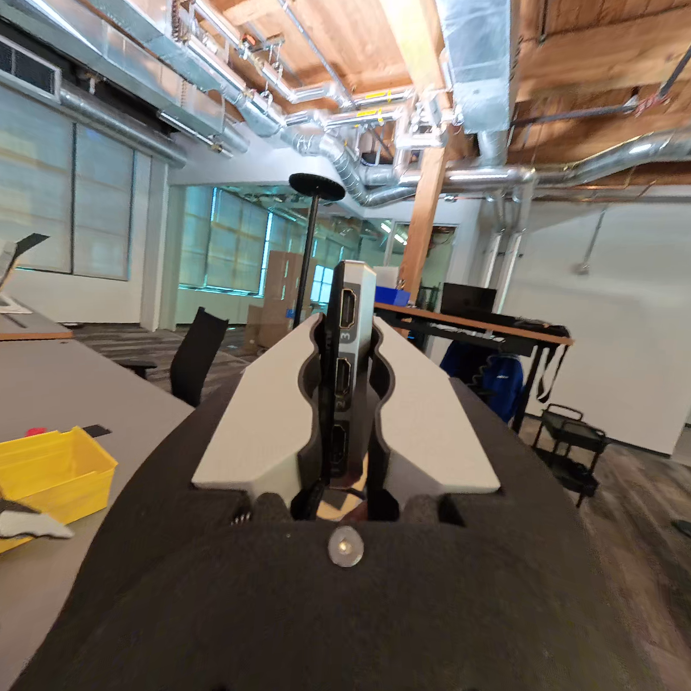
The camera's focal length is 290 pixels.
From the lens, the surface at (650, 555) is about 5.9 ft away.
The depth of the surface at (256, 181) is 12.6 ft.
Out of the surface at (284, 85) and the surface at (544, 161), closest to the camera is the surface at (284, 85).
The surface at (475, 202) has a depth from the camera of 12.3 ft.
